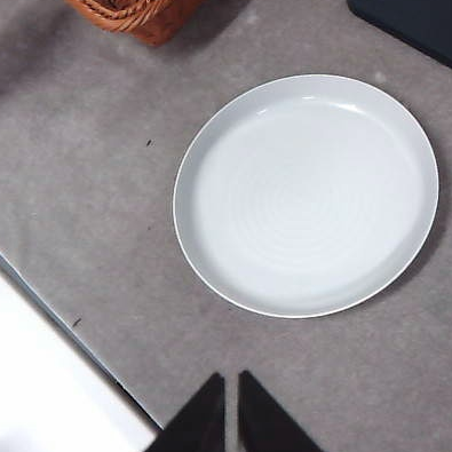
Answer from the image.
Prompt: Estimate the plate at pixel (307,185)'s real width, not how big it looks in the image.
1. 39.0 centimetres
2. 18.5 centimetres
Response: 2. 18.5 centimetres

Prompt: From the camera, how far is the wicker basket at pixel (152,15)?
1. 39.1 centimetres
2. 76.8 centimetres
Response: 1. 39.1 centimetres

